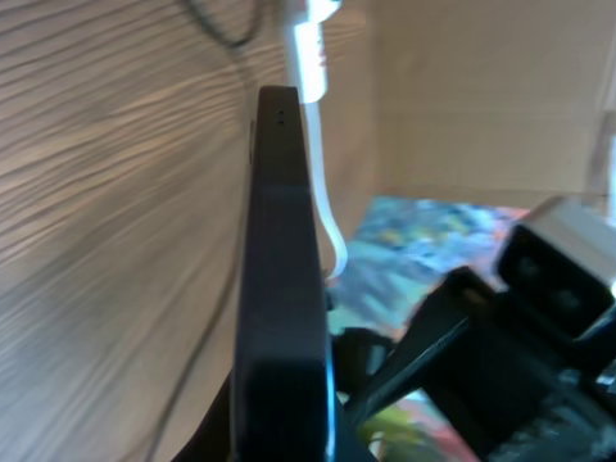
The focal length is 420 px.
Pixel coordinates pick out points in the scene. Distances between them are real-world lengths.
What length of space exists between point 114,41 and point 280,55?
26.3 cm

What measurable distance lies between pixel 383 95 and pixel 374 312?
66.6 centimetres

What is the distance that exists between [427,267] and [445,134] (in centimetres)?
38.2

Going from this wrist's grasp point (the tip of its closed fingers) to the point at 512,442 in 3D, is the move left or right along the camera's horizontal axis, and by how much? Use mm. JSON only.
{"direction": "right", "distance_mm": 88}

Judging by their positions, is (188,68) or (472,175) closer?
(188,68)

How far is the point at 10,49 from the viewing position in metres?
0.23

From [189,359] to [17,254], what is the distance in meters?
0.22

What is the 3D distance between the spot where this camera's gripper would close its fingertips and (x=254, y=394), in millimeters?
42

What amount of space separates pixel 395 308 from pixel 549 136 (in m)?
0.63

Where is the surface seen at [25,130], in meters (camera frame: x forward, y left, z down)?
(0.246, 0.175, -0.062)

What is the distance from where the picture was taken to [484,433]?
20.7 cm

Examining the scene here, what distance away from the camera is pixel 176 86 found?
0.36 m

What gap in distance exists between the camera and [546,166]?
0.86 metres

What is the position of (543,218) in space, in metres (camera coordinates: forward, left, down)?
(0.158, -0.087, -0.004)

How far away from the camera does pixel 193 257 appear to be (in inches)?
16.28

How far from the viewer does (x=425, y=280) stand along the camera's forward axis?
1165 millimetres

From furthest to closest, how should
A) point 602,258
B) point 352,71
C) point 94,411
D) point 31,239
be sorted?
1. point 352,71
2. point 94,411
3. point 31,239
4. point 602,258

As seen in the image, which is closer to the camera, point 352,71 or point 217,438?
point 217,438

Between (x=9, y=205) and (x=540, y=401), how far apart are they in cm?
30.0

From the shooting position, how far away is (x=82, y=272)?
0.30m

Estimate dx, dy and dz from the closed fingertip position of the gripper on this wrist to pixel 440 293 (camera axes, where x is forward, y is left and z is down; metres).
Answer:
(0.109, -0.070, -0.004)

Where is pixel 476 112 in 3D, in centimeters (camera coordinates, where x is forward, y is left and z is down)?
(86.3, -34.1, -24.1)

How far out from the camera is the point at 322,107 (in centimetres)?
67.0

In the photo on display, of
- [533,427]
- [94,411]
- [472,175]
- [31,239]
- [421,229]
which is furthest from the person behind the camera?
[421,229]

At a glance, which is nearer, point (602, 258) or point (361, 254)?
point (602, 258)

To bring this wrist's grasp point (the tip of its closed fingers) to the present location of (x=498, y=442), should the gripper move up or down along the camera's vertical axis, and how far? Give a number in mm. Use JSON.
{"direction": "down", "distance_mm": 66}

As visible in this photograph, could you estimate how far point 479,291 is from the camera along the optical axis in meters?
0.21
